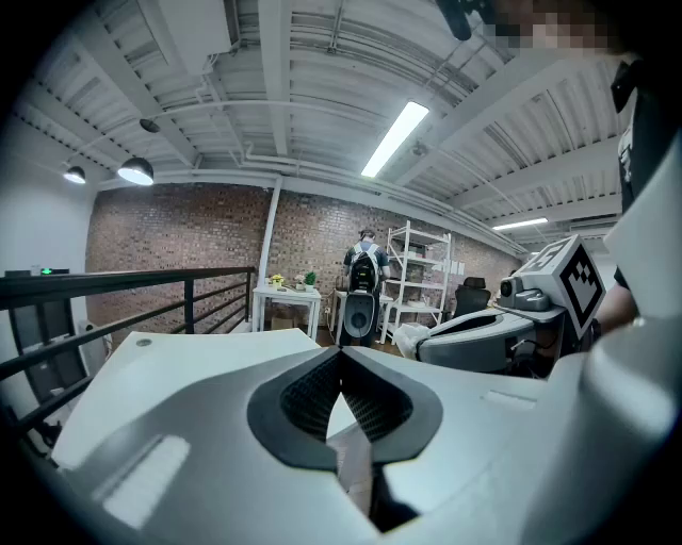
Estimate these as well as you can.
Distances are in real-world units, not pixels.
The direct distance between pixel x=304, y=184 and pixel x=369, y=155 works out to 121 cm.
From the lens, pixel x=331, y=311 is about 278 cm away.
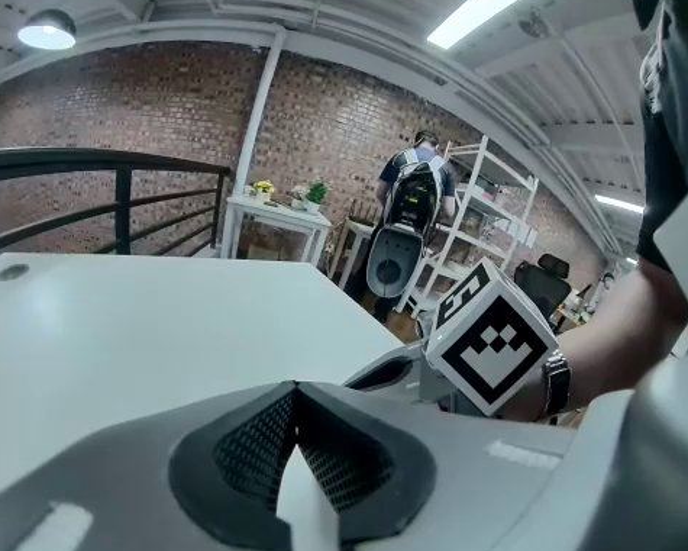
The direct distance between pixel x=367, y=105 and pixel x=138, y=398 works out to 280 cm.
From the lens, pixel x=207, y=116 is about 173 cm away.
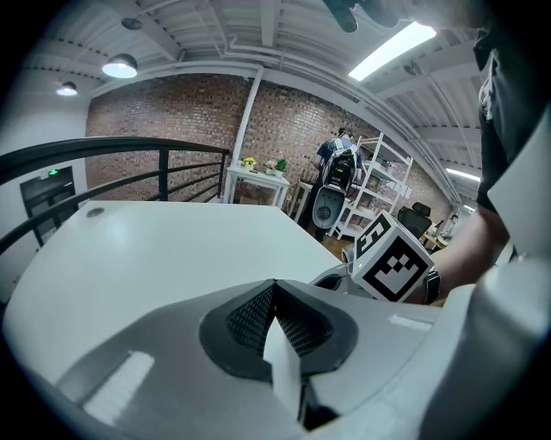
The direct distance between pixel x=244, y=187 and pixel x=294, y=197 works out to 98 cm.
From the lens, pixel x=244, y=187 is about 240 cm away.
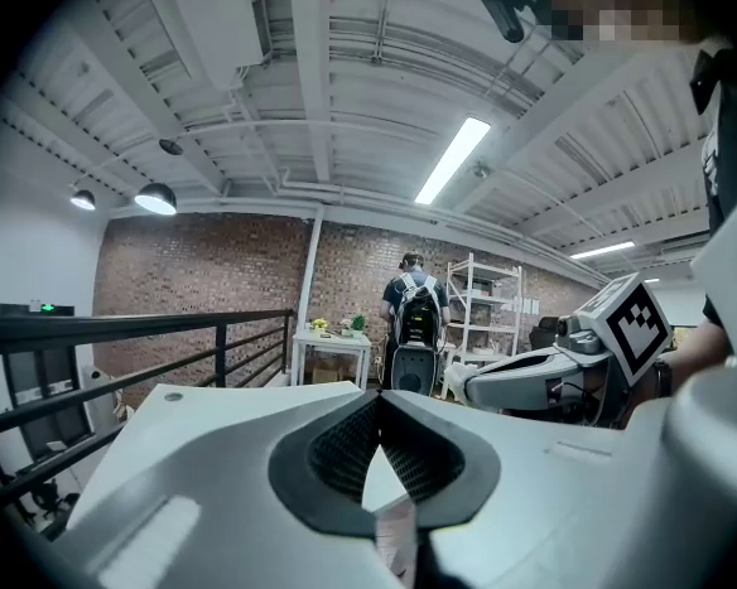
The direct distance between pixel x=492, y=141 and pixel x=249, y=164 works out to 321 cm.
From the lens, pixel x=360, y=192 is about 233 cm away.
